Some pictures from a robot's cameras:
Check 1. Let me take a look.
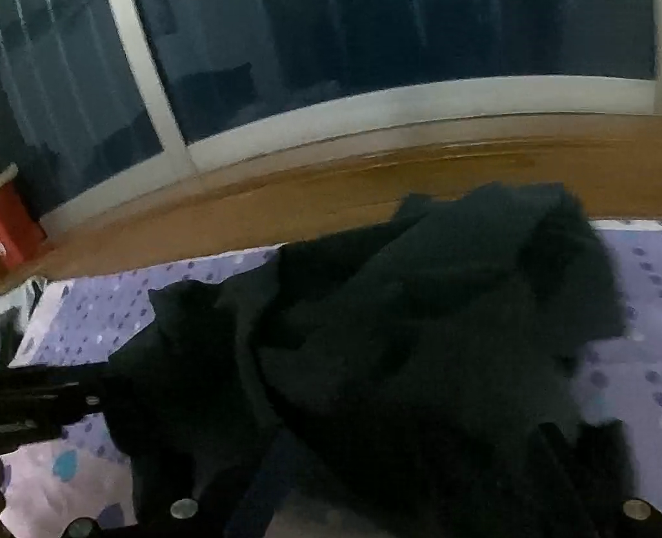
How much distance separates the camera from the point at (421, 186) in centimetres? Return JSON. {"result_cm": 35.6}
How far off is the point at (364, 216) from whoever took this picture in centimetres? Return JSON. {"result_cm": 36.9}
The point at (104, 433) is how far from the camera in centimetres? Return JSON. {"result_cm": 31.8}
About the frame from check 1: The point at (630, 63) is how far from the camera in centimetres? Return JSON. {"result_cm": 30.9}
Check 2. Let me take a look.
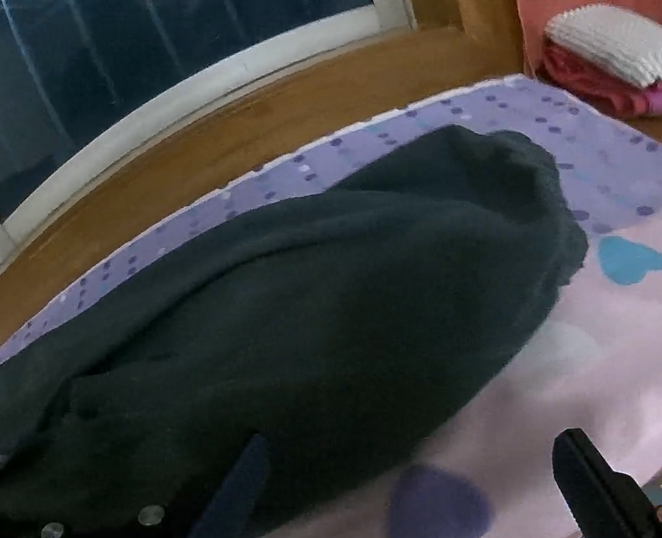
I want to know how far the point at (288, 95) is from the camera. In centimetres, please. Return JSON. {"result_cm": 38.7}
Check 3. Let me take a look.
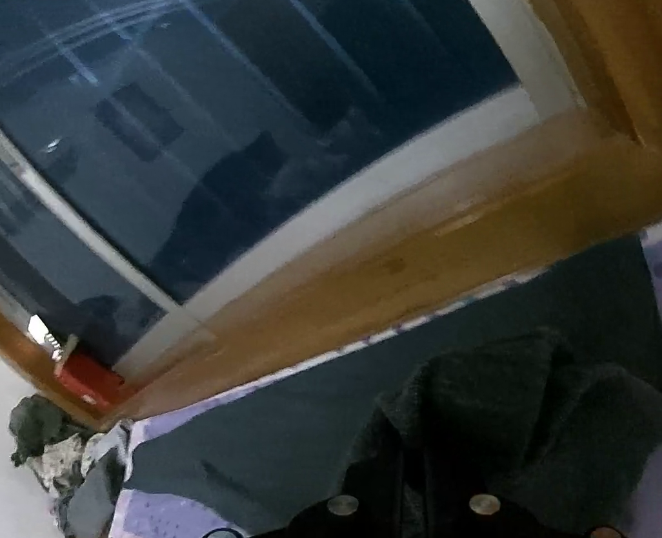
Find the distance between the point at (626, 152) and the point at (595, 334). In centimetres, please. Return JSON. {"result_cm": 15.4}
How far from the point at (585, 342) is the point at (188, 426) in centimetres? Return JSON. {"result_cm": 62.1}
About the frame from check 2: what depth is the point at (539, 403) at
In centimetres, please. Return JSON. {"result_cm": 13.4}
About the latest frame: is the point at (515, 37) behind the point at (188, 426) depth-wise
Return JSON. {"result": false}
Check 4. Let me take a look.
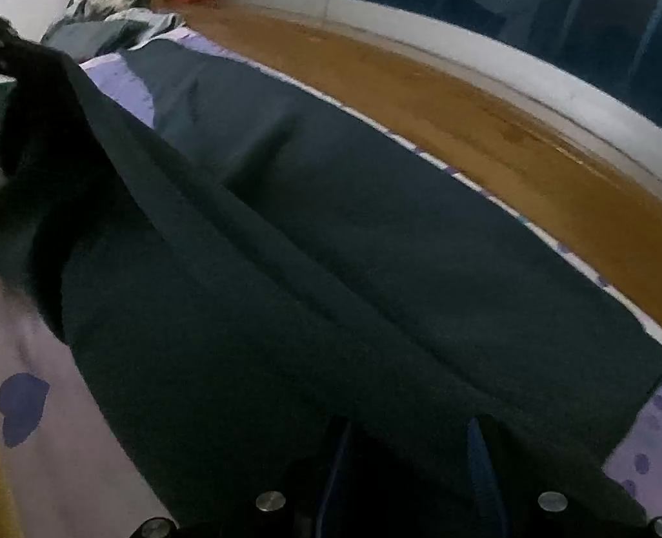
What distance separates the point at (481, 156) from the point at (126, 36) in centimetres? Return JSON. {"result_cm": 88.9}
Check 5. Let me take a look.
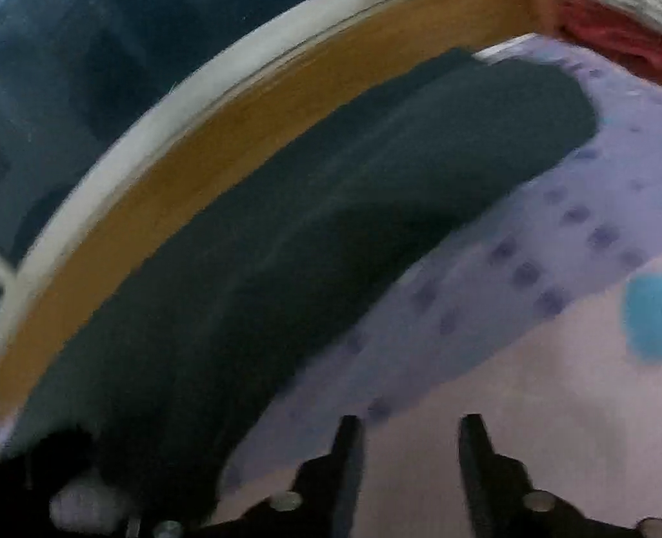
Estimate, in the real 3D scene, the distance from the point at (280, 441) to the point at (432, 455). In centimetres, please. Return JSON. {"result_cm": 8.2}
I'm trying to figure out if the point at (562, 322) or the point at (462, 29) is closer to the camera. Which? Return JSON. {"result": "point at (562, 322)"}
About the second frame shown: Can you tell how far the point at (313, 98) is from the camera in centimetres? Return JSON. {"result_cm": 39.1}
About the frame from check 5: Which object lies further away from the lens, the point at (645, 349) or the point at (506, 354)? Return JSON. {"result": "point at (506, 354)"}
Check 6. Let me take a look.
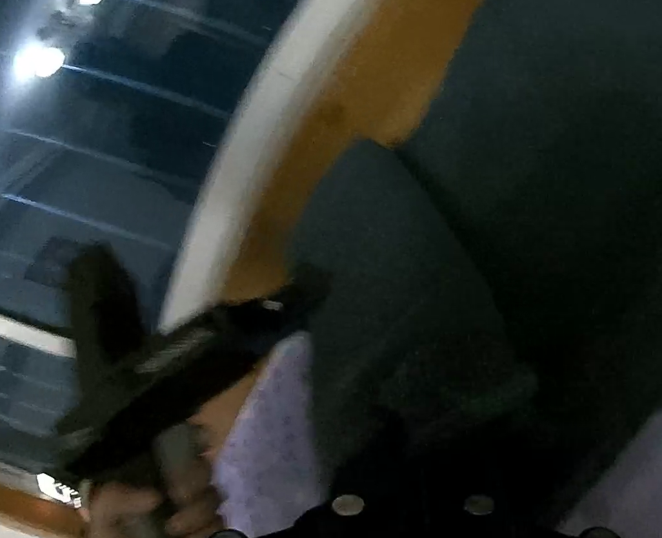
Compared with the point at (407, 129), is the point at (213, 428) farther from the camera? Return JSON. {"result": true}
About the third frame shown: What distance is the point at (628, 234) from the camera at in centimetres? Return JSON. {"result_cm": 25.4}
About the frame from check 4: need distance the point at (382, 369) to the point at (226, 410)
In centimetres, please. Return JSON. {"result_cm": 6.6}
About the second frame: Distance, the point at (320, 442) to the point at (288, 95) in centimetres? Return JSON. {"result_cm": 35.1}
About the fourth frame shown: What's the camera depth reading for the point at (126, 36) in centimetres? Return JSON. {"result_cm": 74.1}
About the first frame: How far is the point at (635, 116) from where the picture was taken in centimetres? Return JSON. {"result_cm": 34.9}
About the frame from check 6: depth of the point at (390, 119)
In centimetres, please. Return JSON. {"result_cm": 18.9}
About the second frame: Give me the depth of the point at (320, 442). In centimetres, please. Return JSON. {"result_cm": 13.8}
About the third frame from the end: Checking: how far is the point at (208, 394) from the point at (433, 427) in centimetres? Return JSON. {"result_cm": 9.3}
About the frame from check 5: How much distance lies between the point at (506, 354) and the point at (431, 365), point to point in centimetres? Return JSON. {"result_cm": 3.4}
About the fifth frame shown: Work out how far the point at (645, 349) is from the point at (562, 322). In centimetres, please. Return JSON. {"result_cm": 3.8}
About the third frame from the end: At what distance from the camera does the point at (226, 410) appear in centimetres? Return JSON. {"result_cm": 15.1}
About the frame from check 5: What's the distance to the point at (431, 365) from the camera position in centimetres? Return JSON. {"result_cm": 16.5}
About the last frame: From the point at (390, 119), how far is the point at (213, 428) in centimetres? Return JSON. {"result_cm": 26.3}
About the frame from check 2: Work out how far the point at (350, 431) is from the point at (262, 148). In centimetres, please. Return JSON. {"result_cm": 33.3}
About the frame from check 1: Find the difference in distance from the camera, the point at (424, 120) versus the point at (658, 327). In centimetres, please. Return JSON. {"result_cm": 22.3}
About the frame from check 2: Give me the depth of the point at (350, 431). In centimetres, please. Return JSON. {"result_cm": 13.8}
